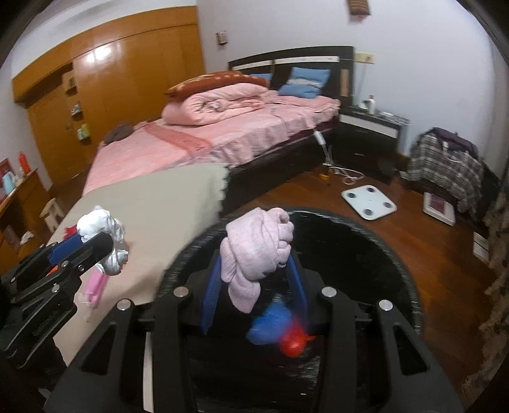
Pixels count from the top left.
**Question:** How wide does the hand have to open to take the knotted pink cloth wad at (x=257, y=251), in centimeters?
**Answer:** 3.3 centimetres.

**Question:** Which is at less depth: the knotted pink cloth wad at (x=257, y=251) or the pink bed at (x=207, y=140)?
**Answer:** The knotted pink cloth wad.

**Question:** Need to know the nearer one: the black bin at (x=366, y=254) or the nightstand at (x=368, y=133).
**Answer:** The black bin.

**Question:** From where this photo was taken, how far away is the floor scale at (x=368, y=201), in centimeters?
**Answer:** 105.4 centimetres.

